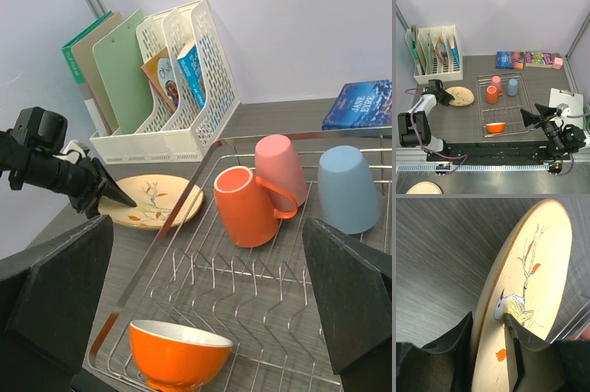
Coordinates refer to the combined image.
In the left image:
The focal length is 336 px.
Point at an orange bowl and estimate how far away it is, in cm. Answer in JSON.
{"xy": [180, 354], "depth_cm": 31.8}
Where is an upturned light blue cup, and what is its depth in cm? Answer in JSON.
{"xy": [348, 188], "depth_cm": 41.1}
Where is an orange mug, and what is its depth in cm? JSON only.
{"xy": [246, 205], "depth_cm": 45.8}
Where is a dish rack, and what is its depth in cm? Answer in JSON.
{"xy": [323, 133], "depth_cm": 53.4}
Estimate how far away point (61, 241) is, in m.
0.109
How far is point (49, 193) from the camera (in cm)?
83.3
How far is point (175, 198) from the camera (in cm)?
67.8
